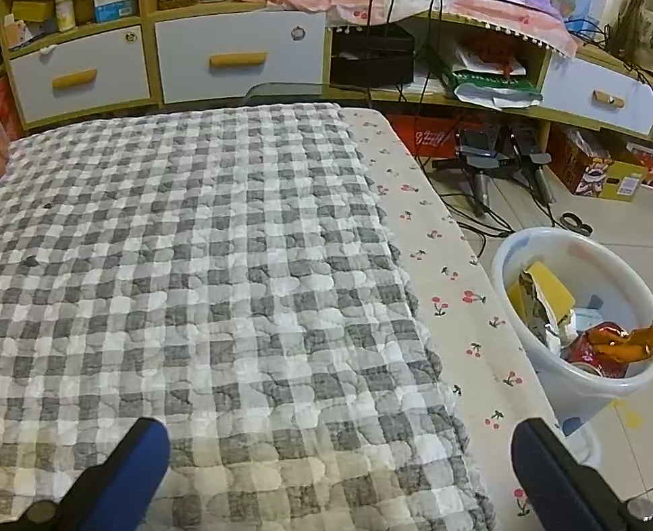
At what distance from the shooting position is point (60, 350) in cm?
24.4

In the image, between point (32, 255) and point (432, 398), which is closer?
point (432, 398)

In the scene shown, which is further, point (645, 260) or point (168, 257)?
point (645, 260)

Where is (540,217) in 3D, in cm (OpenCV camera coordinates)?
(52.5, -12.8, 92.6)

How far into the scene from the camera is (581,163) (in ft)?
3.230

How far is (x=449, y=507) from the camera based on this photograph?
182 mm

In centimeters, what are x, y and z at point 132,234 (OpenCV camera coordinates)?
(-16.9, -3.0, 33.5)

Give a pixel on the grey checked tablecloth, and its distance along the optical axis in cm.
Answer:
(120, 288), 28.9 cm

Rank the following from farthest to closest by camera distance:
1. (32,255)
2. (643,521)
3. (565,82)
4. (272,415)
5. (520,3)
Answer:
(565,82) → (520,3) → (32,255) → (272,415) → (643,521)

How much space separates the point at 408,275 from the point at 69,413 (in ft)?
0.856

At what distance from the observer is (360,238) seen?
0.335 meters

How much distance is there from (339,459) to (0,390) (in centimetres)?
23.5

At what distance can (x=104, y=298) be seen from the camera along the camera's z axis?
0.282 m

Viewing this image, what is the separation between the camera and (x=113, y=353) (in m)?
0.247

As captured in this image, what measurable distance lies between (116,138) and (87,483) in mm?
495

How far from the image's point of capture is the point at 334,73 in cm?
86.9

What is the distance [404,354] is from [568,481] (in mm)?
186

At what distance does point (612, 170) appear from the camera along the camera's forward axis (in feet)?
3.198
